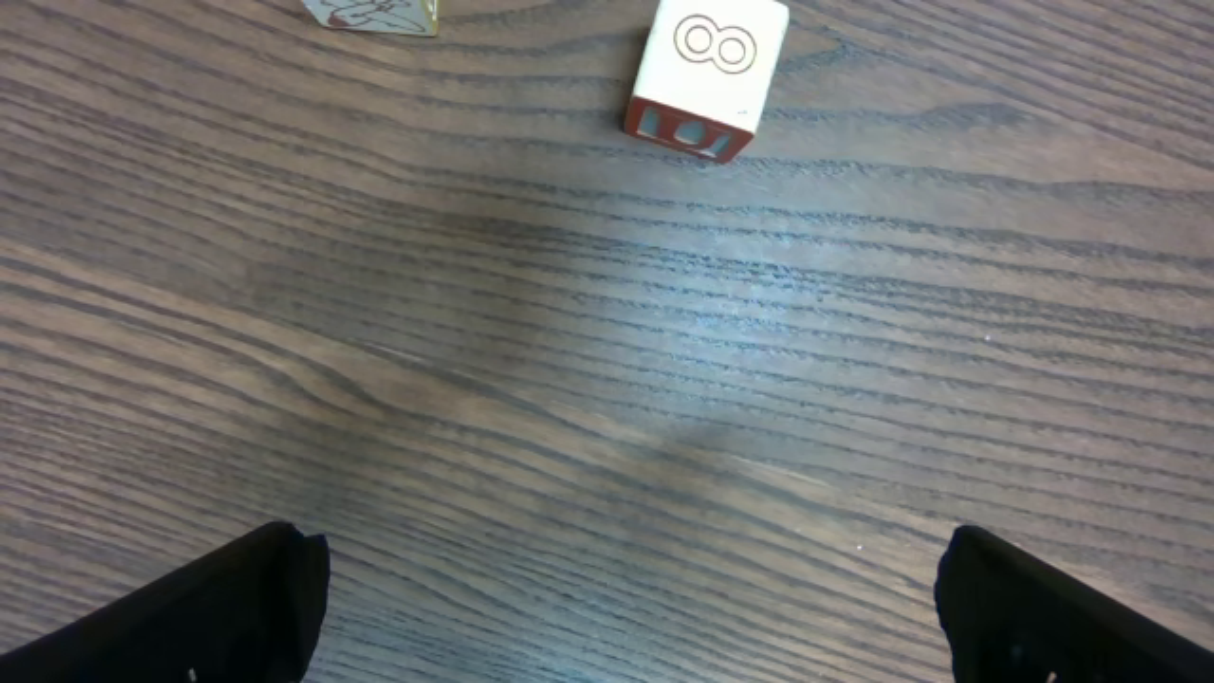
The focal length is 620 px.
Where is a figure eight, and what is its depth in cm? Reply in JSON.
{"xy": [704, 73], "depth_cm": 14.2}
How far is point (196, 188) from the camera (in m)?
0.164
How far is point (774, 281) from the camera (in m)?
0.175
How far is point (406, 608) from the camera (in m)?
0.171
